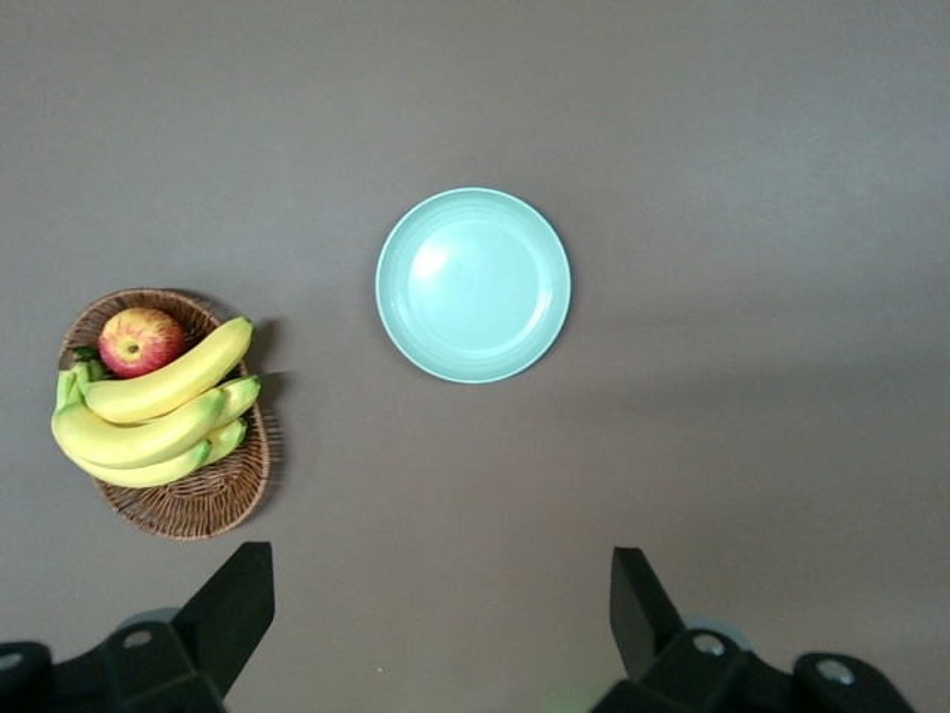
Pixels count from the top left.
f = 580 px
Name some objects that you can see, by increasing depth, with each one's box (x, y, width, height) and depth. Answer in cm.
yellow banana: [82, 316, 170, 109], 54.6 cm
yellow banana: [50, 364, 176, 105], 55.2 cm
red apple: [98, 307, 88, 72], 55.6 cm
yellow banana: [65, 438, 147, 51], 56.3 cm
yellow banana: [214, 374, 47, 54], 57.4 cm
yellow banana: [205, 419, 43, 46], 59.1 cm
turquoise plate: [376, 187, 195, 196], 60.7 cm
brown wicker basket: [59, 288, 211, 253], 64.5 cm

